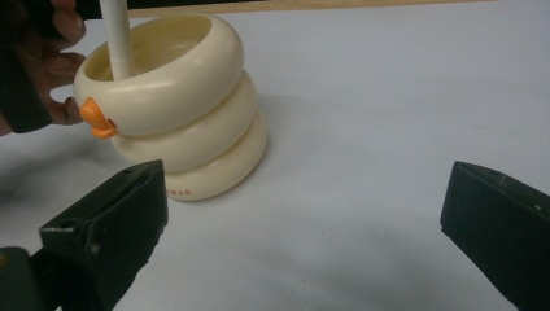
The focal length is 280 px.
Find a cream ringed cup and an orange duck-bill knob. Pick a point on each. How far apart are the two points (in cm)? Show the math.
Cream ringed cup: pixel (182, 109), depth: about 14.6 cm
Orange duck-bill knob: pixel (97, 119), depth: about 14.1 cm
Difference in the image plane: about 4.2 cm
Depth difference = 14.6 - 14.1 = 0.5 cm
Total distance = sqrt(difference in the image plane^2 + depth difference^2) = sqrt(4.2^2 + 0.5^2) = 4.2 cm
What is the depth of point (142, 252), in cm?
7.3
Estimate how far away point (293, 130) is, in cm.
23.7
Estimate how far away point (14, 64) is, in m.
0.172
